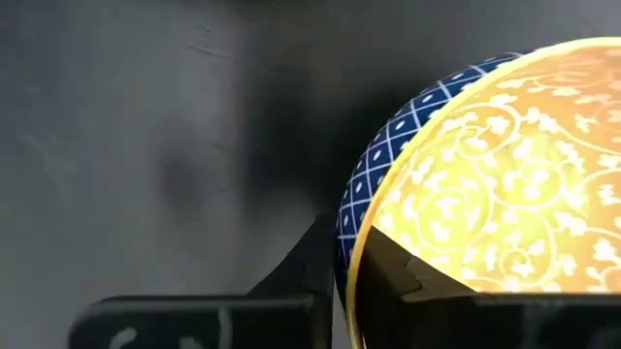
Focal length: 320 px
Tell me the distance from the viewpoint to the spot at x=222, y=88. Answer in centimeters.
12.0 centimeters.
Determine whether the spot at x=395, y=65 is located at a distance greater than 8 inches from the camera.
No.
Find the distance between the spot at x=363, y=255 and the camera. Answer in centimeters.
7.9 centimeters.
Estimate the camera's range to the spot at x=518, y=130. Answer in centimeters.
11.3 centimeters.
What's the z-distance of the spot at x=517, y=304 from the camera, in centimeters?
3.4 centimeters.
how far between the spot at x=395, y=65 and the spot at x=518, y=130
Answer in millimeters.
52 millimeters.
